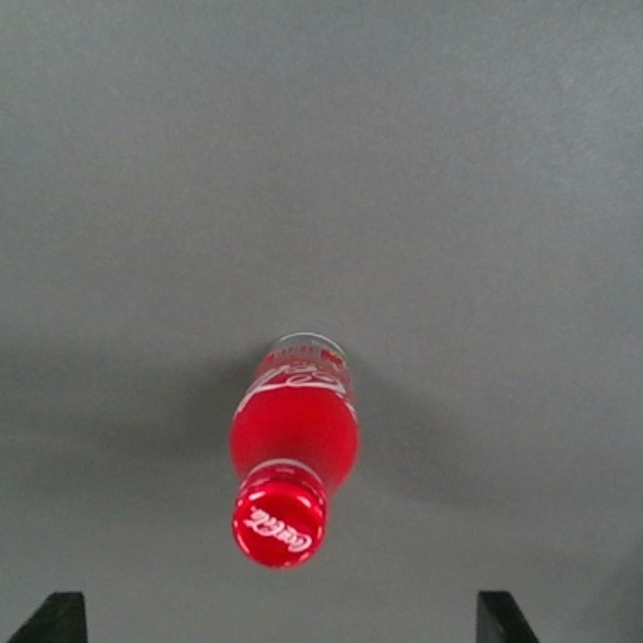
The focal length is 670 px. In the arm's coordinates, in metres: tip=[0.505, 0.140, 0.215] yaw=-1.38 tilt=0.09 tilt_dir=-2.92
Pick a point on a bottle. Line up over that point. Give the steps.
Bottle: pixel (295, 423)
Spot straight below the gripper: (283, 526)
Gap right in the image: about 0.002 m
Gap up in the image: about 0.016 m
Image right, in the arm's axes = (cos(yaw), sin(yaw)) = (cos(-1.38), sin(-1.38)) = (0.190, -0.982)
Image up, in the arm's axes = (-sin(yaw), cos(yaw)) = (0.982, 0.190)
Move = gap right * image right + gap up * image up = 0.002 * (0.190, -0.982) + 0.016 * (0.982, 0.190) = (0.016, 0.001) m
New position = tip + move = (0.505, 0.140) + (0.016, 0.001) = (0.521, 0.141) m
Distance to move = sqrt(0.016^2 + 0.001^2) = 0.016 m
Lined up to begin with (within 0.02 m)? 0.016 < 0.02, so yes
